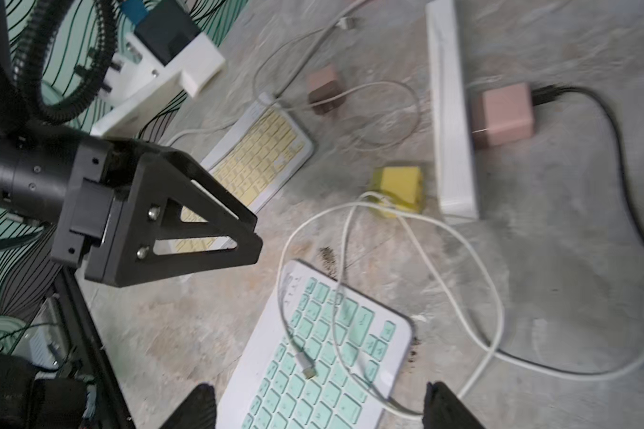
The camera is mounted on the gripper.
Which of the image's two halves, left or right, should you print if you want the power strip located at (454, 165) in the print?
right

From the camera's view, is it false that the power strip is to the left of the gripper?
yes

